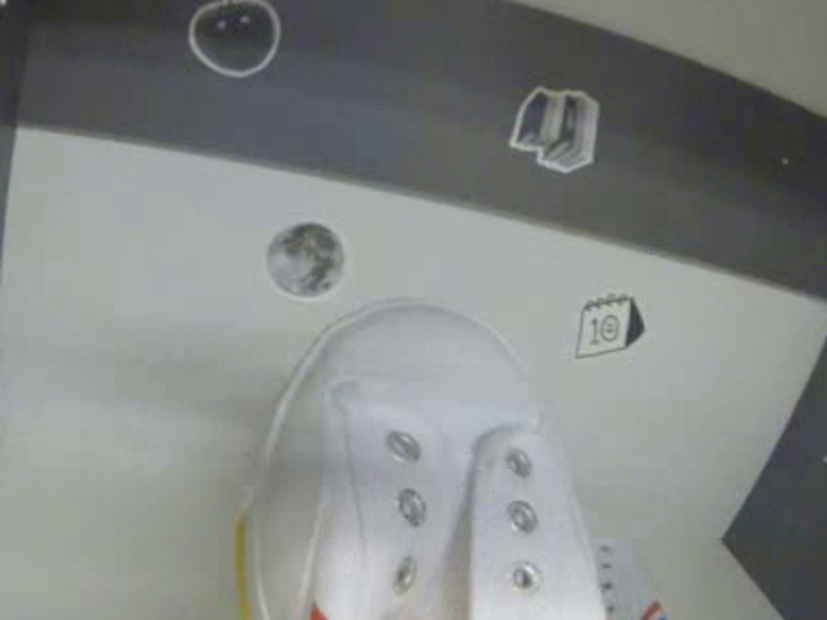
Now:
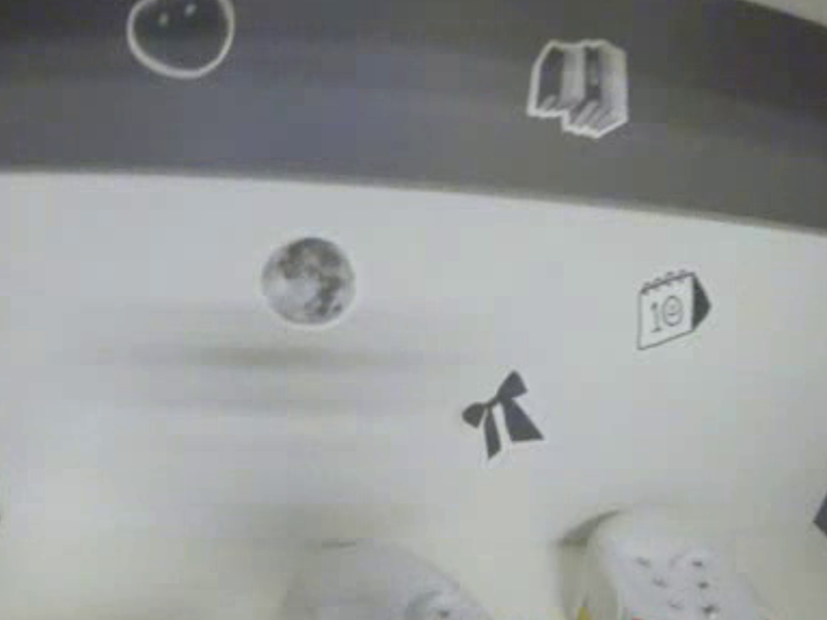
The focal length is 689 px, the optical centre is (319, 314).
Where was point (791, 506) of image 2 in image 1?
[698, 517]
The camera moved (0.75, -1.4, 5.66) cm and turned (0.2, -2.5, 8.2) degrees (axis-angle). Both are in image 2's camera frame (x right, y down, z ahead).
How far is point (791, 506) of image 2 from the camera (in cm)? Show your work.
Same point in image 1: (698, 517)
Lens distortion: too large to triangulate
Estimated depth ≈ 36.0 cm
